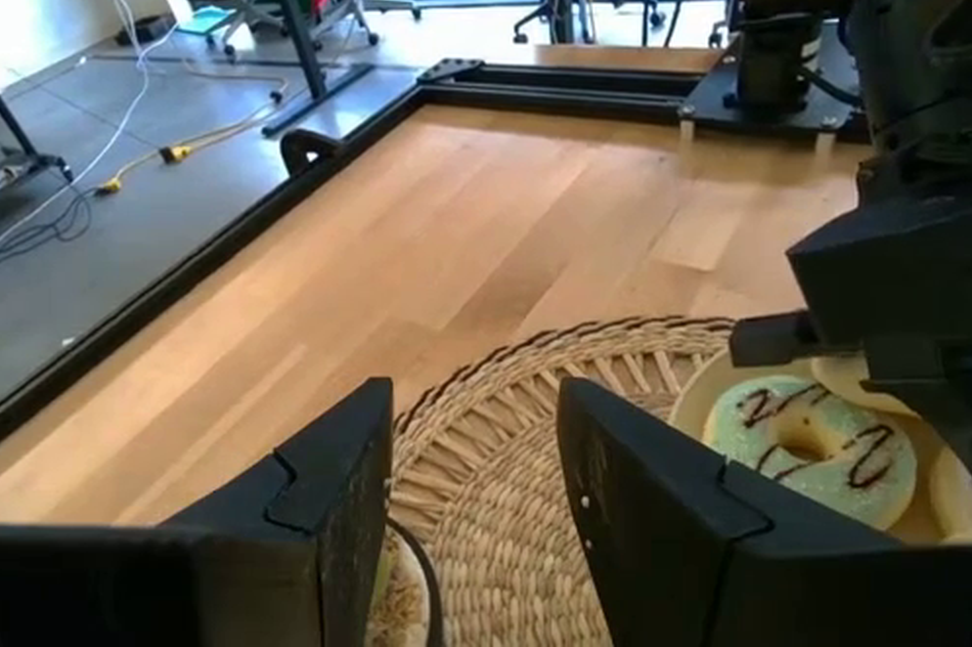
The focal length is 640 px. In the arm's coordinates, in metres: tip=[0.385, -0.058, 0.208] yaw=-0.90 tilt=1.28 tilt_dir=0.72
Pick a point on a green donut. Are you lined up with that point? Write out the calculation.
Green donut: at (812, 444)
Spot straight below the gripper: below the image
Offset right in the image: about 0.144 m
Offset up in the image: about 0.111 m
Image right, in the arm's axes = (cos(yaw), sin(yaw)) = (cos(-0.90), sin(-0.90)) = (0.622, -0.783)
Image up, in the arm's axes = (-sin(yaw), cos(yaw)) = (0.783, 0.622)
Move = offset right * image right + offset up * image up = 0.144 * (0.622, -0.783) + 0.111 * (0.783, 0.622) = (0.176, -0.044) m
Goal = tip + move = (0.385, -0.058) + (0.176, -0.044) = (0.561, -0.102) m
Length of the move = sqrt(0.176^2 + (-0.044)^2) = 0.181 m
Lined up (within 0.02 m)? 0.181 >= 0.02, so no
